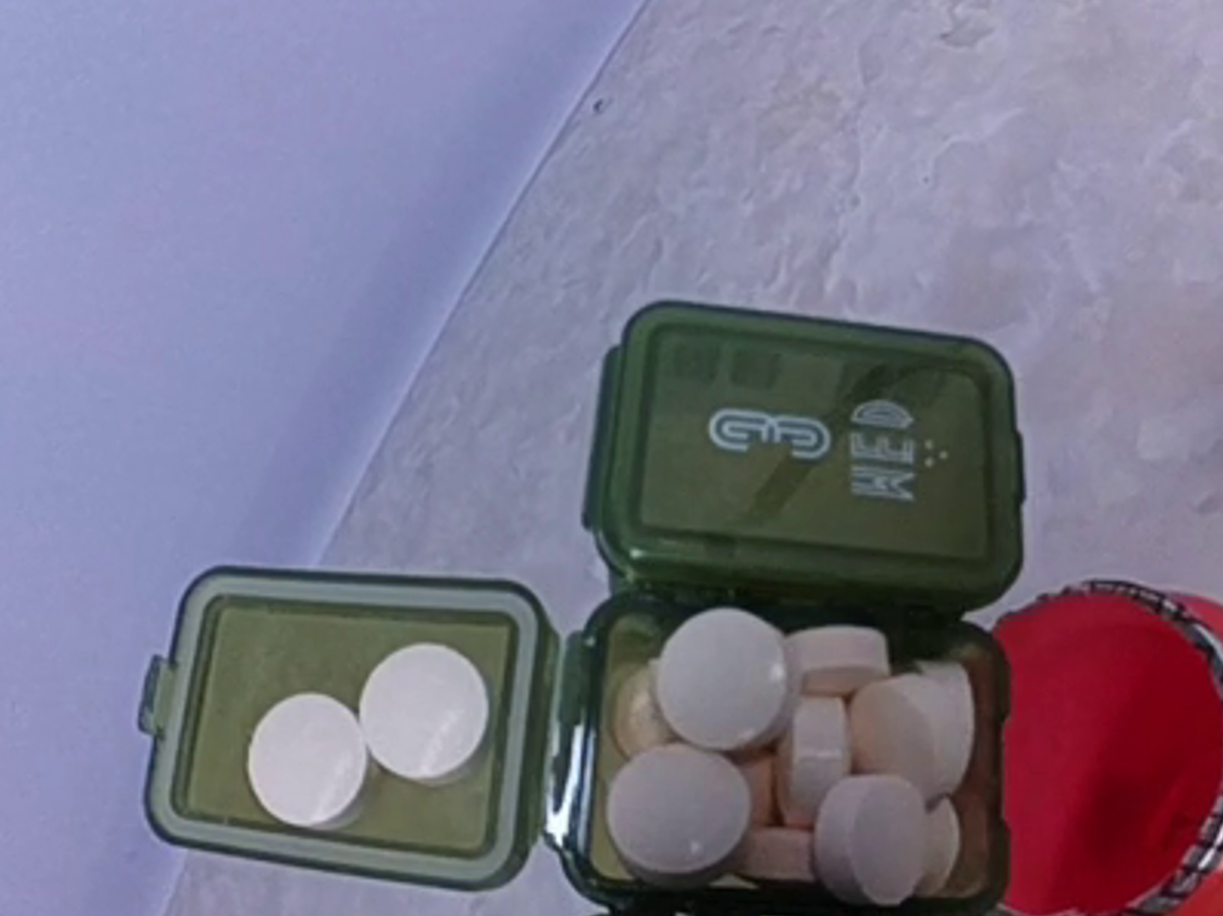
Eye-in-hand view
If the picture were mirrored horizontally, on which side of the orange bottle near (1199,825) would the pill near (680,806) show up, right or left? right
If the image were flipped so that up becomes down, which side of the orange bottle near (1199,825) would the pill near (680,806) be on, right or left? left
